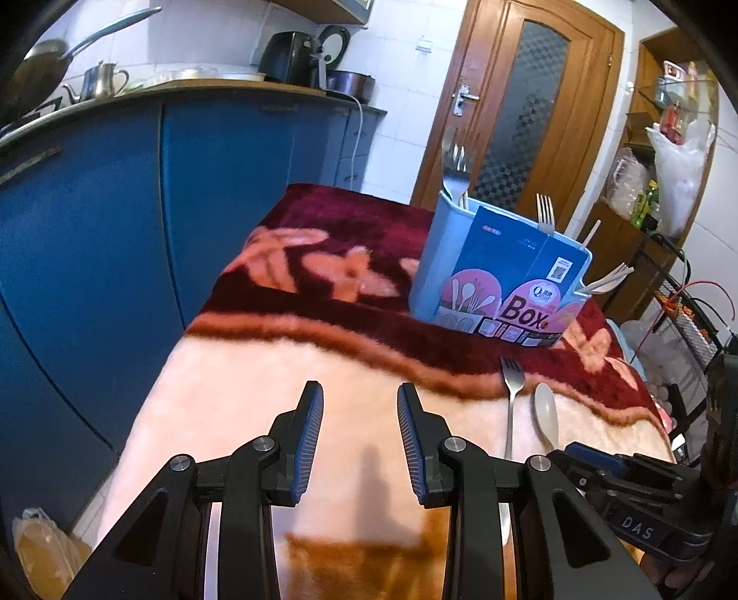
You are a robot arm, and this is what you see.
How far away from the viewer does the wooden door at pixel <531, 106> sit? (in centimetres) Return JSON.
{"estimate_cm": 93.5}
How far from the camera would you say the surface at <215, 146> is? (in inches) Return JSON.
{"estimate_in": 19.2}
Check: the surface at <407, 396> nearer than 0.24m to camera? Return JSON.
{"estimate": true}
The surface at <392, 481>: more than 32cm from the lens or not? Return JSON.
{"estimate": false}
